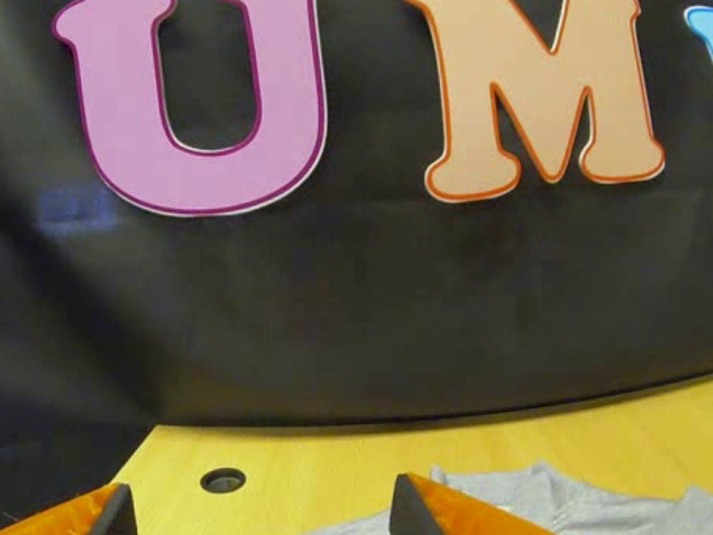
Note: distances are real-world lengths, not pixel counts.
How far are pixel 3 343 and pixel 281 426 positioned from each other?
1.218 feet

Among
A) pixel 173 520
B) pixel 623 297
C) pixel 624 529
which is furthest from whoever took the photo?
pixel 623 297

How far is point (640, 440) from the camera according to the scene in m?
0.527

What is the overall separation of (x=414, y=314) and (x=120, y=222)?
0.335m

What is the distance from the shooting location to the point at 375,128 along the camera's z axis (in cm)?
48.3

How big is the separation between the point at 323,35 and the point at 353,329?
354mm

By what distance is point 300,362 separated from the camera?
1.795 feet

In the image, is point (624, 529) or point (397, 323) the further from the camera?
point (397, 323)

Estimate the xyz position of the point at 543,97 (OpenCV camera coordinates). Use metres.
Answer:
(0.208, -0.203, 0.485)

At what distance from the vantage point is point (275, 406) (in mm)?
567

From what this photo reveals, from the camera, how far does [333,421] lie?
1.974 feet

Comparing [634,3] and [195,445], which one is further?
[195,445]

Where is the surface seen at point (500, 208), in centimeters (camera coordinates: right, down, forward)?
(15.4, -7.0, 51.3)

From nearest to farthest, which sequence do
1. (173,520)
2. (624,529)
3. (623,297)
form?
(624,529) < (173,520) < (623,297)

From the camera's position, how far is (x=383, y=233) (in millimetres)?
511

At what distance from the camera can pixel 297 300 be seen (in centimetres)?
52.6

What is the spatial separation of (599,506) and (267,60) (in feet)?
1.959

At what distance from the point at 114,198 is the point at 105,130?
0.278 ft

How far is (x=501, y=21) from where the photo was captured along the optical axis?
0.467m

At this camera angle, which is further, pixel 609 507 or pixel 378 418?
pixel 378 418

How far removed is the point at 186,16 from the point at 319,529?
0.615 metres

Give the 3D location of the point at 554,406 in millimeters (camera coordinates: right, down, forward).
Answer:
(284, 215, 639)

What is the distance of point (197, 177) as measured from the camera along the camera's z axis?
0.479m
